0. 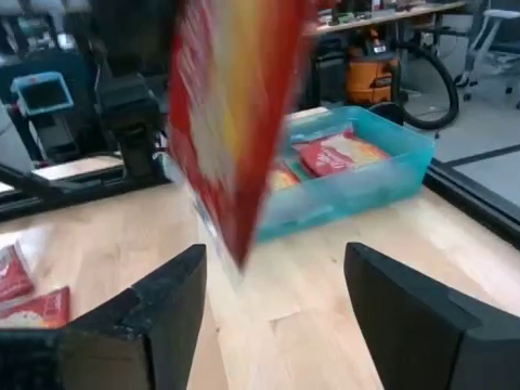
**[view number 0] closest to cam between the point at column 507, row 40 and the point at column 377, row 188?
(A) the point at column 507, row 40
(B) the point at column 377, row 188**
B

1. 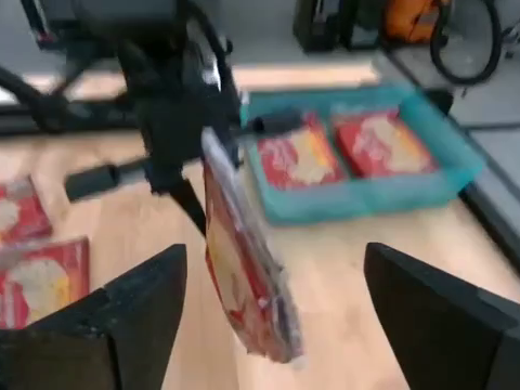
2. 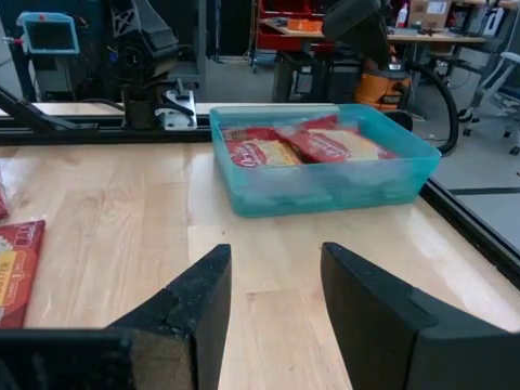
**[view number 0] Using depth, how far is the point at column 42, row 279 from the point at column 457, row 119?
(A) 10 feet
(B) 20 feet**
A

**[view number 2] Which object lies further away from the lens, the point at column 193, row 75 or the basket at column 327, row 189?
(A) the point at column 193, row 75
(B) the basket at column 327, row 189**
A

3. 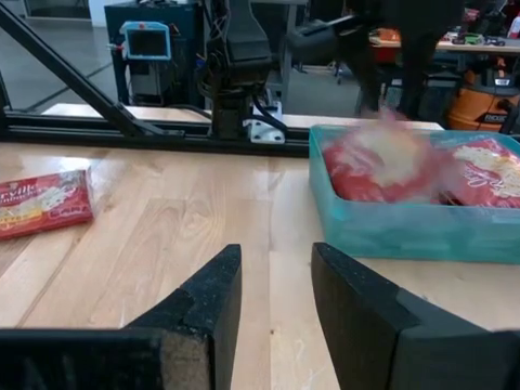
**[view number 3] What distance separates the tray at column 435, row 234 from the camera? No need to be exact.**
1 foot

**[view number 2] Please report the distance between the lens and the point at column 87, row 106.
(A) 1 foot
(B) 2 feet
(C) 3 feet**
B

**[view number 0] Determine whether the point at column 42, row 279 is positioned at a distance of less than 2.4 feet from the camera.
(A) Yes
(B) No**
A

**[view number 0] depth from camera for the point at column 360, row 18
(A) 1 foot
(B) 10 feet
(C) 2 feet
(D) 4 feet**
B

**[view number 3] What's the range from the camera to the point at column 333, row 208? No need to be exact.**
1 foot

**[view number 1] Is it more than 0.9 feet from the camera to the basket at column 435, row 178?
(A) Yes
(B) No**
A

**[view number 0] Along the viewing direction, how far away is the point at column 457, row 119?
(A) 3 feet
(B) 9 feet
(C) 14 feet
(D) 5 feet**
B

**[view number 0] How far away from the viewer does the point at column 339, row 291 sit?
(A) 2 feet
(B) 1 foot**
B

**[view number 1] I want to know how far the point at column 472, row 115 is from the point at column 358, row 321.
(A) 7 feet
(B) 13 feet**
A

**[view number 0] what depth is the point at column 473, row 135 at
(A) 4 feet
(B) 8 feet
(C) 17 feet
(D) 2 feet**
B

